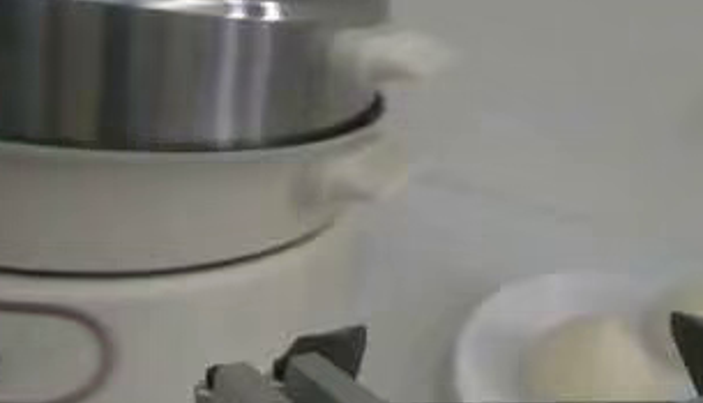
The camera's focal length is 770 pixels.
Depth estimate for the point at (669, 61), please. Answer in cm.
65.6 centimetres
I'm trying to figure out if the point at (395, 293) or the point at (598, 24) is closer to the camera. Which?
the point at (395, 293)
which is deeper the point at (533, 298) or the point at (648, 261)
the point at (648, 261)
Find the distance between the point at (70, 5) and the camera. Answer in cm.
29.5 centimetres
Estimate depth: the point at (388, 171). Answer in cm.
39.0 centimetres
